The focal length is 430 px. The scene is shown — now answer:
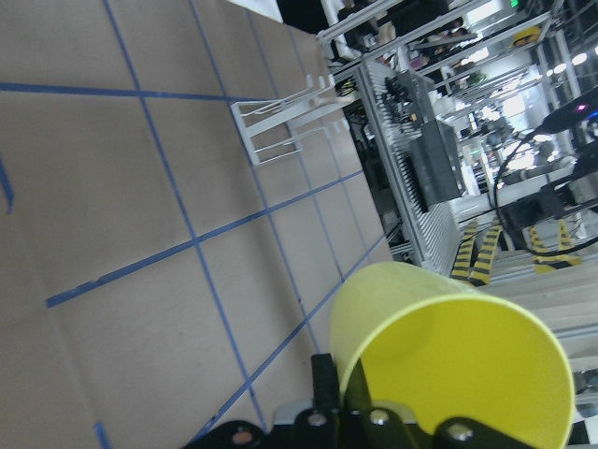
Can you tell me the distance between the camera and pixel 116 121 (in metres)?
0.61

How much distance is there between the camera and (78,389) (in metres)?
0.45

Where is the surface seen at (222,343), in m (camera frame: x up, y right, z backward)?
(-0.180, -0.121, -0.664)

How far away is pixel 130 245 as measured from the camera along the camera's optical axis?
566 millimetres

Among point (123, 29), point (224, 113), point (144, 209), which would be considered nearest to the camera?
point (144, 209)

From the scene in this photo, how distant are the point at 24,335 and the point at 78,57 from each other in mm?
369

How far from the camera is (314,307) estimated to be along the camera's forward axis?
37.39 inches

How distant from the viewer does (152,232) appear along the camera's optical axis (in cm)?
60.7

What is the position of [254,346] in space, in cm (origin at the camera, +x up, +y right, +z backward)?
(-20.3, -7.9, -73.1)

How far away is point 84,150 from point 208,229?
0.751 feet

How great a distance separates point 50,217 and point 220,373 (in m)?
0.32

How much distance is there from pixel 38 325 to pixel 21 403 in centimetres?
7.3

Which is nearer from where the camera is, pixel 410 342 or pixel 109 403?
pixel 410 342

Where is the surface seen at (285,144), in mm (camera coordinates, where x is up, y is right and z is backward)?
(198, -39, -1051)

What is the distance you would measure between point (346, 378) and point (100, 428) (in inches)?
16.99

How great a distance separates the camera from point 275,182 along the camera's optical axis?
37.61 inches

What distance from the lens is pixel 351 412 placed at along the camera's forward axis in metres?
0.12

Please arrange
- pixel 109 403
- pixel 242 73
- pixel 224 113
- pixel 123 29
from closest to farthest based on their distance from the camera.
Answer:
pixel 109 403, pixel 123 29, pixel 224 113, pixel 242 73

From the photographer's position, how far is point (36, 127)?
0.50 m

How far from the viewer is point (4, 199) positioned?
1.453 ft

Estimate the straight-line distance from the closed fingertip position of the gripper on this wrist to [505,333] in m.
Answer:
0.07

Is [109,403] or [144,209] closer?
[109,403]

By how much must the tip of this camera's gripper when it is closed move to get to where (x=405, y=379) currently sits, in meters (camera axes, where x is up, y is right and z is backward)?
(-0.014, 0.036, -0.042)

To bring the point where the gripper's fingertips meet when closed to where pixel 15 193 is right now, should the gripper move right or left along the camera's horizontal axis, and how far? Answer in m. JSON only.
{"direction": "left", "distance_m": 0.314}

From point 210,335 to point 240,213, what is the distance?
0.807ft

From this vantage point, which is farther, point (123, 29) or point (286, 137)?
point (286, 137)

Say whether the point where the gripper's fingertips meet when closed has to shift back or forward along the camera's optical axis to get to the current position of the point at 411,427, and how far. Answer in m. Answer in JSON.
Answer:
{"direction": "back", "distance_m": 0.044}
